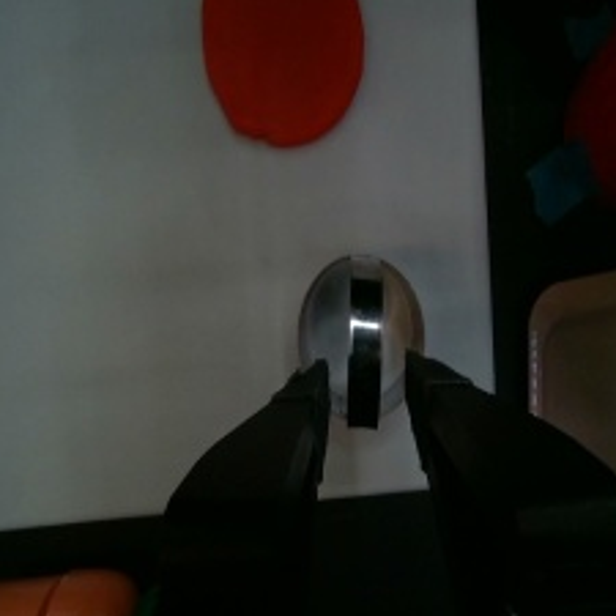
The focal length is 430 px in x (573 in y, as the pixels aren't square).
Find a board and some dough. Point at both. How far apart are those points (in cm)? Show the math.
Board: at (160, 305), depth ≈ 22.7 cm
Dough: at (280, 47), depth ≈ 21.1 cm
Gap in the image plane ≈ 11.6 cm
Depth gap = 22.7 − 21.1 = 1.6 cm
Distance = √(gap in the image plane² + depth gap²) = √(11.6² + 1.6²) = 11.7 cm
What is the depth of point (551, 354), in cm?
22.3
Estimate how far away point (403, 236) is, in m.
0.224
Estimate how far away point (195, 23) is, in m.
0.223
